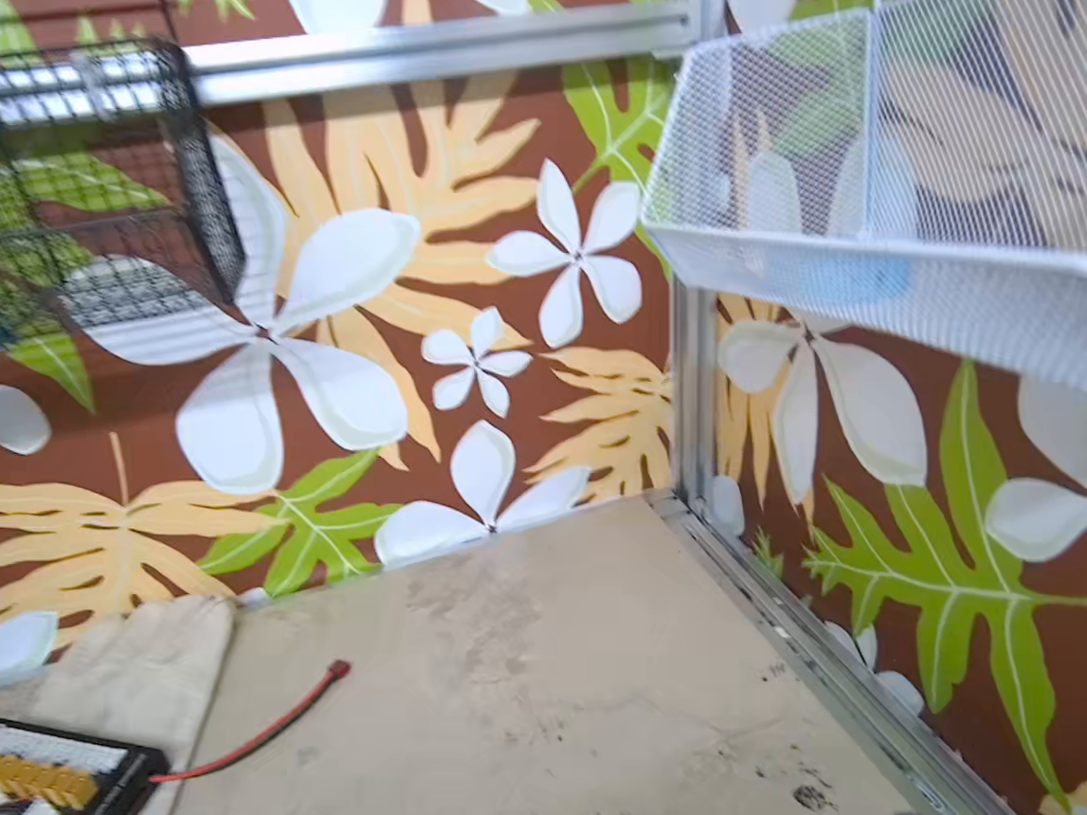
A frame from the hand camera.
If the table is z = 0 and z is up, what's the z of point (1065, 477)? About 0.172 m.
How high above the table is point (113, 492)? About 0.117 m.
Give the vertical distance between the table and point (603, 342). About 0.148 m.
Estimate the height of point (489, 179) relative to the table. About 0.295 m.
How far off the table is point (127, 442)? About 0.154 m.
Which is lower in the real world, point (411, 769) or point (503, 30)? Point (411, 769).
